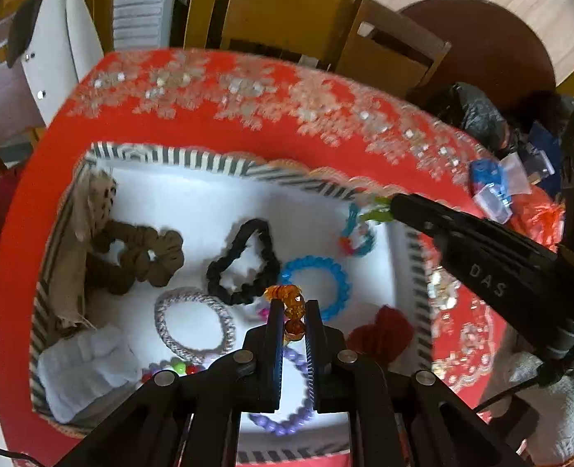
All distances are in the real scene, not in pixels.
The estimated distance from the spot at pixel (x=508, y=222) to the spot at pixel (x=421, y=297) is 0.386 metres.
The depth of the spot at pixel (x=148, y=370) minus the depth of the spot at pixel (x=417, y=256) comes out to -0.089 metres.
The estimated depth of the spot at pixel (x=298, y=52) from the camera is 0.675 metres.
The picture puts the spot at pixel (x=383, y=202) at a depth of 0.190 metres.
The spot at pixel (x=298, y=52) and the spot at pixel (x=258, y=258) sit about 0.767 metres from each other.
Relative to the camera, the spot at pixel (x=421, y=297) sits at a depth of 0.219 metres.
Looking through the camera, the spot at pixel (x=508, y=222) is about 0.387 metres away.
